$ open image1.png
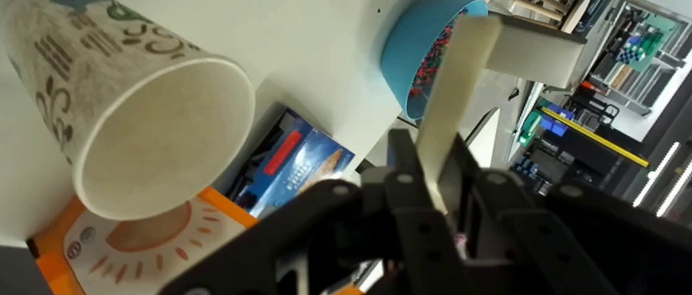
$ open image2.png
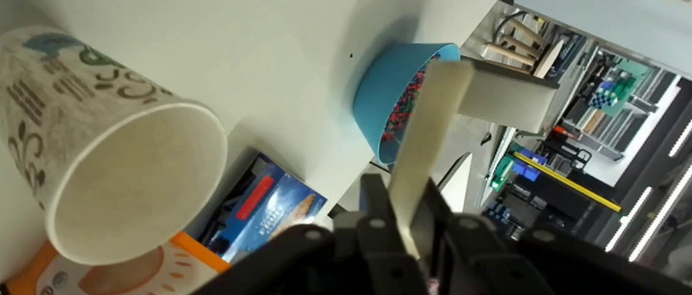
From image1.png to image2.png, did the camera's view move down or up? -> up
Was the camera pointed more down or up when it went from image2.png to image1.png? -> down
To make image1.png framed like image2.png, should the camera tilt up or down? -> up
